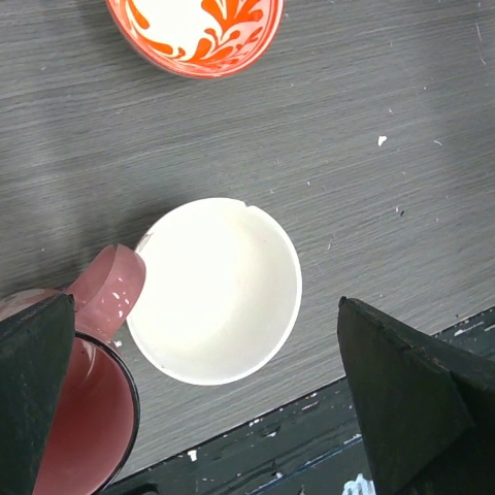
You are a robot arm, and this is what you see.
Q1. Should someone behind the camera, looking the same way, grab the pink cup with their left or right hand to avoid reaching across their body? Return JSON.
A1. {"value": "left"}

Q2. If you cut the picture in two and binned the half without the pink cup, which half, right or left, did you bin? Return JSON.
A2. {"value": "right"}

